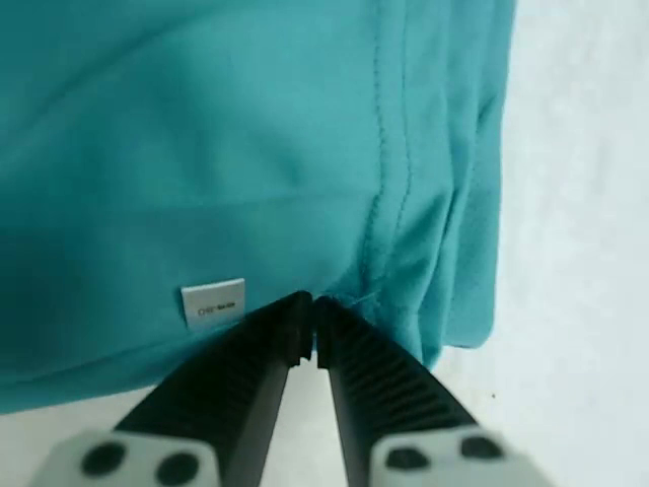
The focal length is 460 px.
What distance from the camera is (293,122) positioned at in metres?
0.109

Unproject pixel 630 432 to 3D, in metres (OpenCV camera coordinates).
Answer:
(0.089, 0.057, 0.138)

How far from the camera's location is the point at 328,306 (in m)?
0.121

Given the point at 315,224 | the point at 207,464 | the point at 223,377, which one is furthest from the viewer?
the point at 315,224

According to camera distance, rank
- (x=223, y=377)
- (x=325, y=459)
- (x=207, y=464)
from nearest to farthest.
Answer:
1. (x=207, y=464)
2. (x=223, y=377)
3. (x=325, y=459)

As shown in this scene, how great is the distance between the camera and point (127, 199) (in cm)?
11.2

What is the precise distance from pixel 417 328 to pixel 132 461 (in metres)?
0.075

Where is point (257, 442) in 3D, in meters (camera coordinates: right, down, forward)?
(-0.016, 0.041, 0.095)

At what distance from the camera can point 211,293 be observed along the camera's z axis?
0.121 m

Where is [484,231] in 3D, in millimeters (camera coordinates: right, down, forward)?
(38, -3, 118)

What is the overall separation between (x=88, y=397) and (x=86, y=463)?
6.5cm

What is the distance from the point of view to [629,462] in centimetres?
14.1

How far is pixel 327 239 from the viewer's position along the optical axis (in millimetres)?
118

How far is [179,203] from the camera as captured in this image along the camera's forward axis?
113 millimetres

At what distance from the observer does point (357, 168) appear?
11.3 cm

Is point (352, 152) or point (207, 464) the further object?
point (352, 152)

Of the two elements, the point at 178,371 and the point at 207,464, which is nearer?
the point at 207,464

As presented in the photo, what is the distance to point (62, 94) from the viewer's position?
107mm

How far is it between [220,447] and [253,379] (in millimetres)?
19

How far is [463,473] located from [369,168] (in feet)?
0.228

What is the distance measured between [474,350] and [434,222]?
41 mm

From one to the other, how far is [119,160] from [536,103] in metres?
0.102
